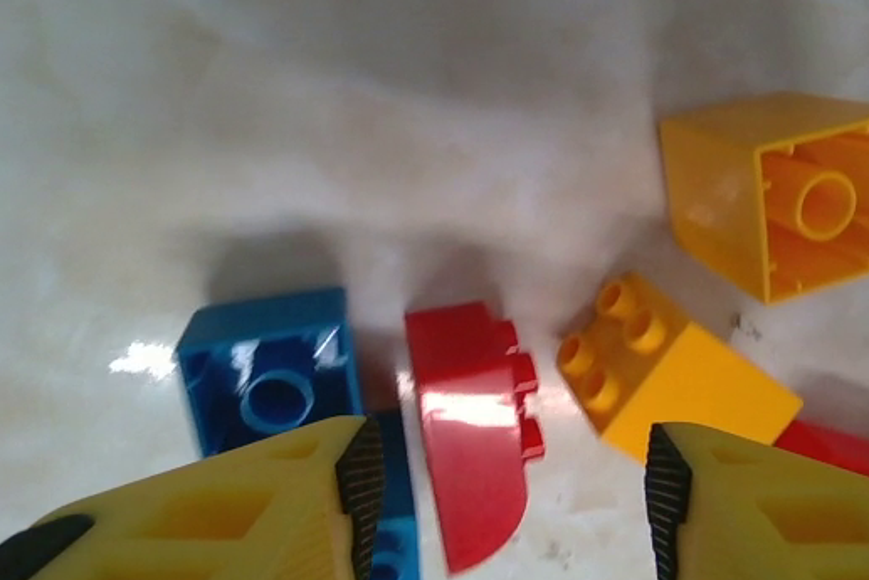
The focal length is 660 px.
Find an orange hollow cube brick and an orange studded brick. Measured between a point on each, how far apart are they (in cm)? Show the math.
Orange hollow cube brick: pixel (790, 192), depth ≈ 12.3 cm
Orange studded brick: pixel (664, 374), depth ≈ 13.7 cm
Difference across the image ≈ 4.2 cm
Depth difference = 13.7 - 12.3 = 1.4 cm
Distance = sqrt(difference across the image^2 + depth difference^2) = sqrt(4.2^2 + 1.4^2) = 4.4 cm
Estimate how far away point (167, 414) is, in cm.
14.7
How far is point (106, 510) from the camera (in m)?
0.07
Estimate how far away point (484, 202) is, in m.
0.15
